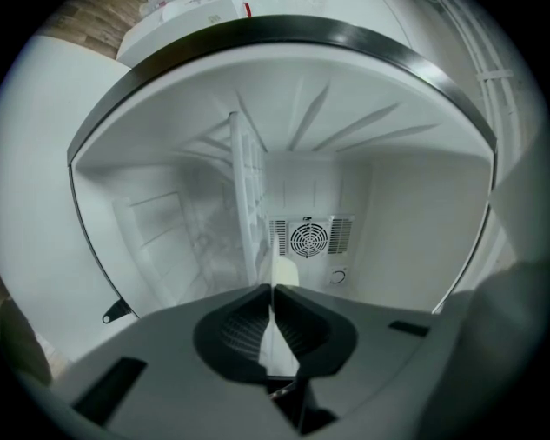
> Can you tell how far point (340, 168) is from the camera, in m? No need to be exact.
Estimated at 0.23 m.
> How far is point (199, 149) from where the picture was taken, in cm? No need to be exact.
That's 12 cm.
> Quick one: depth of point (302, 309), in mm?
Estimated at 70 mm.
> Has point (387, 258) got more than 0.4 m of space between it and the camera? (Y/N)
N
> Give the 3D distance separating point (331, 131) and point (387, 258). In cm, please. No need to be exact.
Roughly 24 cm in a straight line.
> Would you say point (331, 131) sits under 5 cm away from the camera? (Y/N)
N
